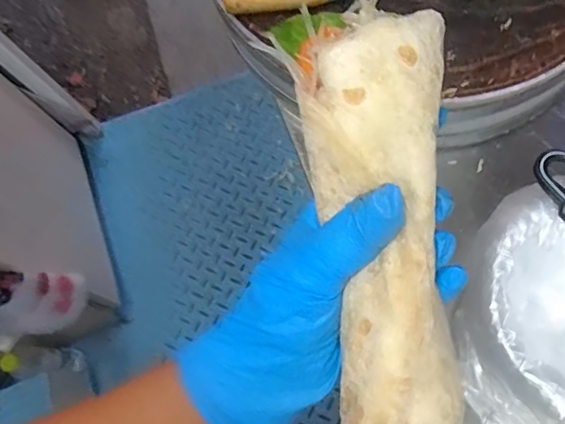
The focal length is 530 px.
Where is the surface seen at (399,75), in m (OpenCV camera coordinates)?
(0.053, -0.060, 0.229)

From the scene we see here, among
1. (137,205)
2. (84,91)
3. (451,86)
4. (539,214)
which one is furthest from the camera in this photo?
(84,91)

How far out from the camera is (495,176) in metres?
0.452

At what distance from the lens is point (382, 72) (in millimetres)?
230

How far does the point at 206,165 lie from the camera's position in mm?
1423

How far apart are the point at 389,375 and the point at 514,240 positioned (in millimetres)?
170

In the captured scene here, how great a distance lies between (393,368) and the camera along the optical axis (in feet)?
0.727

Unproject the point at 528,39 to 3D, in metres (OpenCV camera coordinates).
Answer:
(0.191, -0.134, 0.385)

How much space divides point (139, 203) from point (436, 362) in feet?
4.037

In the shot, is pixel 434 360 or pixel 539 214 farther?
pixel 539 214

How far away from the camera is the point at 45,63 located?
6.575 feet

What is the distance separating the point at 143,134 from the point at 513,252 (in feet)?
4.112

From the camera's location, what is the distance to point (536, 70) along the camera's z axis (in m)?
0.377

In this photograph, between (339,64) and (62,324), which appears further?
(62,324)

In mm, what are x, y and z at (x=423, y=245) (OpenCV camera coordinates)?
(61, 14, 218)

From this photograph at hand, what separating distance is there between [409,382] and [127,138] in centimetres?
133.0

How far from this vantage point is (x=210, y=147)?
1.447 m

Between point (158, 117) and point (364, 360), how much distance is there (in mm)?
1335

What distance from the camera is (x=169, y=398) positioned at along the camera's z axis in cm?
29.2

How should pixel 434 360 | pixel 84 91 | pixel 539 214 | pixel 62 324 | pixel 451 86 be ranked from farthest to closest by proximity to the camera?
pixel 84 91 → pixel 62 324 → pixel 451 86 → pixel 539 214 → pixel 434 360

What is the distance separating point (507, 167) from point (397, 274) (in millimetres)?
283

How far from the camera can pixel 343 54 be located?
0.768 ft

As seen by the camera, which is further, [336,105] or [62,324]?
[62,324]
